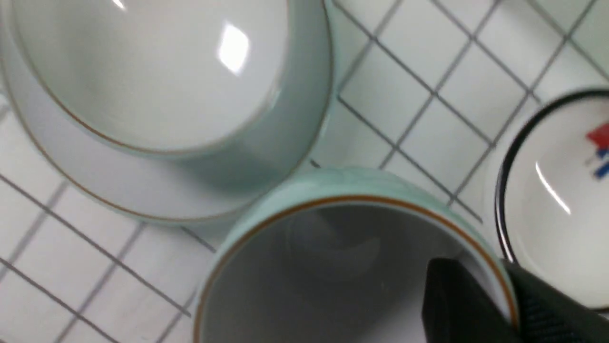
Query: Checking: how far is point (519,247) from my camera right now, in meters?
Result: 0.253 m.
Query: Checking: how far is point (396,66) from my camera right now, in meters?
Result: 0.264 m.
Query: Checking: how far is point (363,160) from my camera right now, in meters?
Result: 0.269 m.
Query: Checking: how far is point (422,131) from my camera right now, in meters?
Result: 0.270 m.
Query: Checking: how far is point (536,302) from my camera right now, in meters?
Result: 0.090 m.
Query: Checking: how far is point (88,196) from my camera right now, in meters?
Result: 0.239 m.
